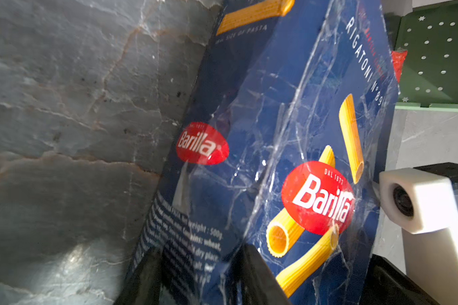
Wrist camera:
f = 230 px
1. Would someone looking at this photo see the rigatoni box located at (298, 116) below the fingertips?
no
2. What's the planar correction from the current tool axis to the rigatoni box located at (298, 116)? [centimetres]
4.0 cm to the right, 5.2 cm up
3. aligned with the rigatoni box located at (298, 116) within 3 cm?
no
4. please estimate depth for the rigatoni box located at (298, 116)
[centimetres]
9.2 cm
